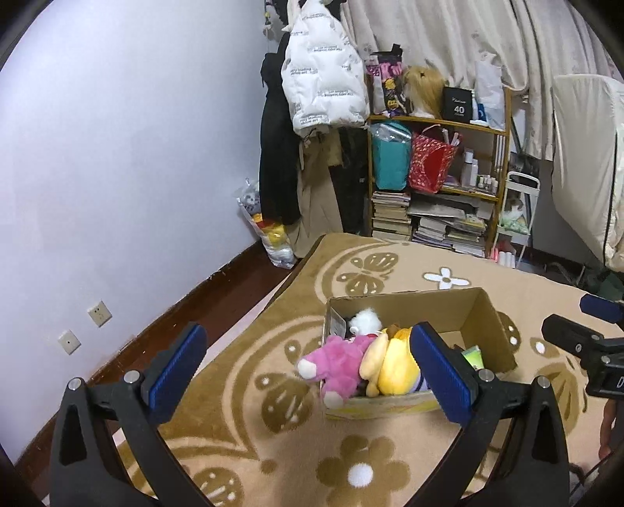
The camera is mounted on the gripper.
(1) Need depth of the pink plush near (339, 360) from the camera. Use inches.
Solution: 8.4in
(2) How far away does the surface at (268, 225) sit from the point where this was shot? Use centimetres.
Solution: 119.9cm
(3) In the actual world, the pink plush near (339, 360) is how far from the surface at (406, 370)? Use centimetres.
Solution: 6.8cm
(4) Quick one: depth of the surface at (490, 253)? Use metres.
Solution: 0.998m
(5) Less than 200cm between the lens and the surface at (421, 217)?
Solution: yes
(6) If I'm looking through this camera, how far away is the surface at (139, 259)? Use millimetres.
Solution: 819mm
